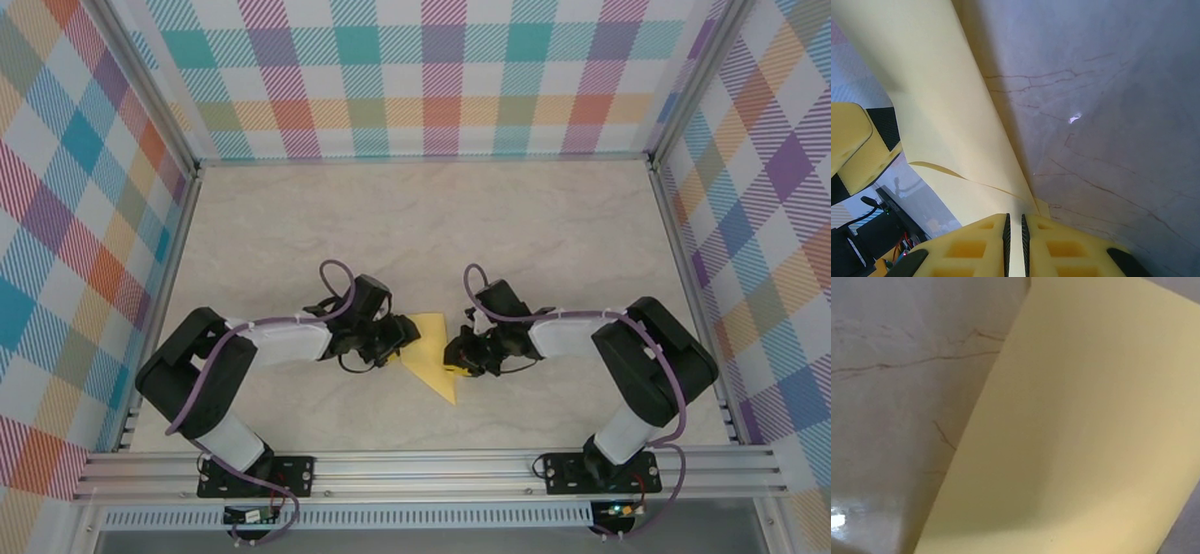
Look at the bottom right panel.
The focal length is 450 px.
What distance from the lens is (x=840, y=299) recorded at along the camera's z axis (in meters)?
0.062

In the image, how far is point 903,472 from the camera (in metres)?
0.079

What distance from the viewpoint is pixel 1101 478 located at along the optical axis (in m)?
0.118

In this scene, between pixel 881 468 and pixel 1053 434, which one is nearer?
pixel 881 468

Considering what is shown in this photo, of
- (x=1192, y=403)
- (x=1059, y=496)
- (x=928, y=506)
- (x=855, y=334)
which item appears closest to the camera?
(x=855, y=334)

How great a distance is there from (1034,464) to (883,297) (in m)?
0.050

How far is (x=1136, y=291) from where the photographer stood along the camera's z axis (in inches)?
3.93

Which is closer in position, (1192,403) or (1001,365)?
(1001,365)

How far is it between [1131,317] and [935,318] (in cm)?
4.9

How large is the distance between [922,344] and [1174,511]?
119 millimetres

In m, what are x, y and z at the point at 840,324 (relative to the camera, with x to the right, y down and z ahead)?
(-0.025, -0.013, 0.063)

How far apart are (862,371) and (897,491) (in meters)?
0.024

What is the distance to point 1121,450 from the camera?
0.388 ft

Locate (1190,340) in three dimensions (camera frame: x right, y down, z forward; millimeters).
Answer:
(45, -19, 119)

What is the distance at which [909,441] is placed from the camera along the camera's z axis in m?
0.078

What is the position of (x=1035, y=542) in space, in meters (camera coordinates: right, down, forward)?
(0.005, 0.031, 0.111)

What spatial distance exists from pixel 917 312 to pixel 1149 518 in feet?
0.353

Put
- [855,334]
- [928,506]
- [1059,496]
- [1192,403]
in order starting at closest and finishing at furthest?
[855,334] → [928,506] → [1059,496] → [1192,403]

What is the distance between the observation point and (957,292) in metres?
0.073

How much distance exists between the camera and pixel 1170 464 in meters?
0.139

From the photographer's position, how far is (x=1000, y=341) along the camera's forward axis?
82 mm

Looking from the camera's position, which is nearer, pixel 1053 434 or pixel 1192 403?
pixel 1053 434
